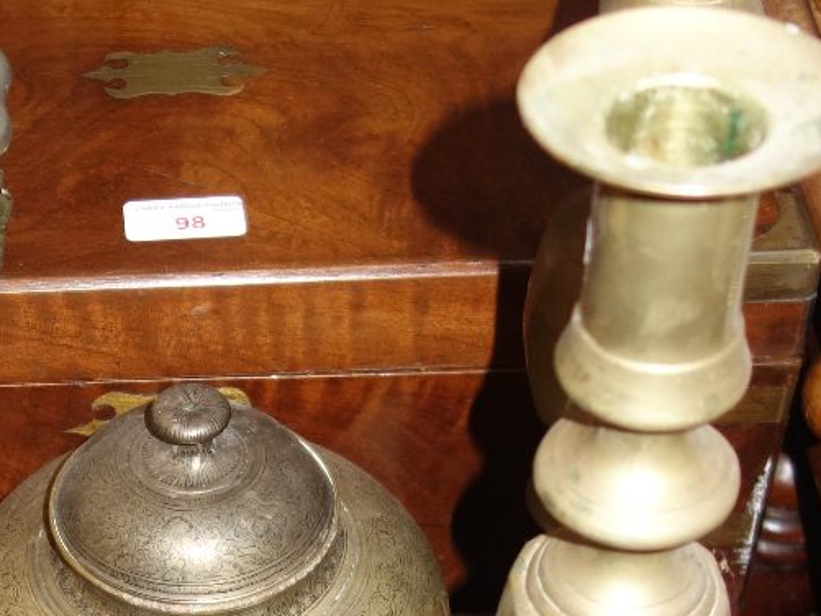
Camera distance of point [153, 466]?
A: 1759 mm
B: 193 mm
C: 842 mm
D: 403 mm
C
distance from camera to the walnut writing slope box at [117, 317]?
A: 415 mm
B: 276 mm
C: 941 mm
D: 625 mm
C
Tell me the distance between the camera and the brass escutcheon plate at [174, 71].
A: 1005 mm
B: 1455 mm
A
